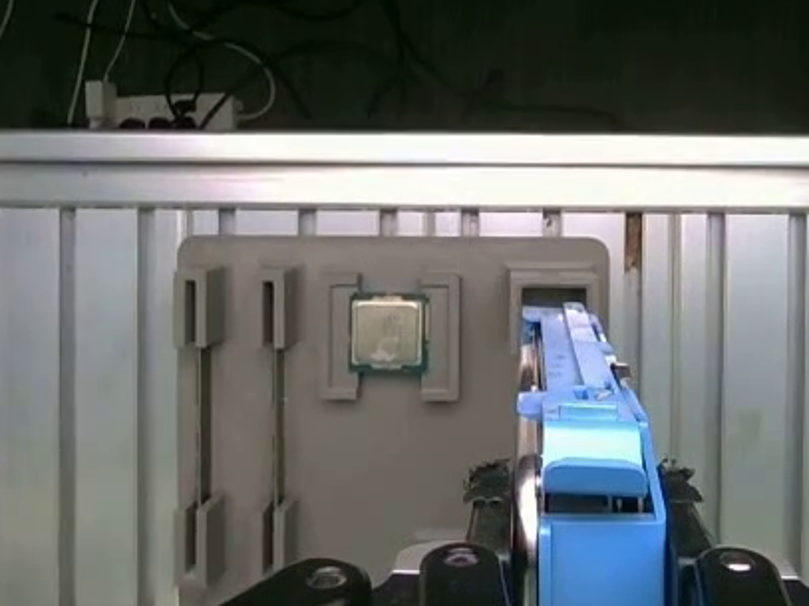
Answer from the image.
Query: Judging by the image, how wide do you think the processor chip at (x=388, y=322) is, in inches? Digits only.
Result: 1.3
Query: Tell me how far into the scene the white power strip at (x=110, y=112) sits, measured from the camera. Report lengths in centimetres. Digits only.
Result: 121.2
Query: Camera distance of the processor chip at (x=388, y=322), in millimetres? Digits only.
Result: 366
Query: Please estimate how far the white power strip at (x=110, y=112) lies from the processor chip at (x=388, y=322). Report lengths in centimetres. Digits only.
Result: 103.4
